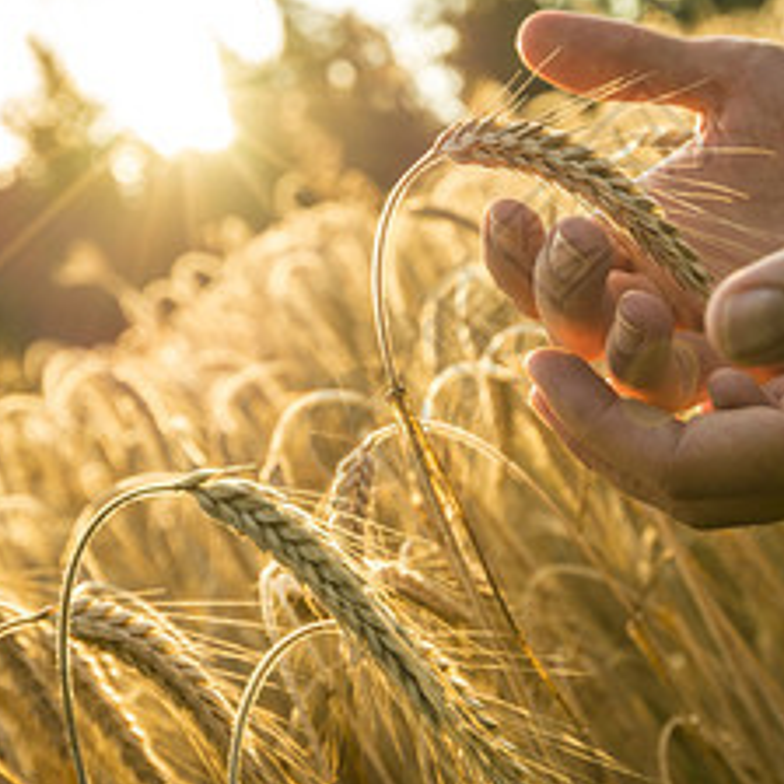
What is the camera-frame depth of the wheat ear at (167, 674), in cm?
49.2
